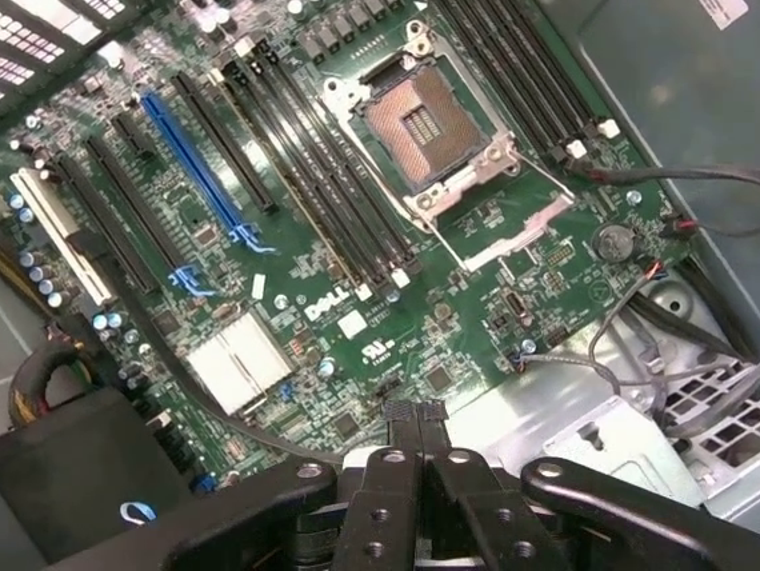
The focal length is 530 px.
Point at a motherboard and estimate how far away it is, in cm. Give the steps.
Pixel: (302, 180)
Opposite edges: (101, 341), (544, 17)
Span in pixels = sqrt((544 - 101)^2 + (341 - 17)^2) = 549 px
Actual span ≈ 30.3 cm
Distance = focal length * actual span / span in pixels = 530 * 30.3 / 549 = 29.3 cm
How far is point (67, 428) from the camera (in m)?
0.228
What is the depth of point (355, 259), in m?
0.294
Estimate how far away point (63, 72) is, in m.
0.295
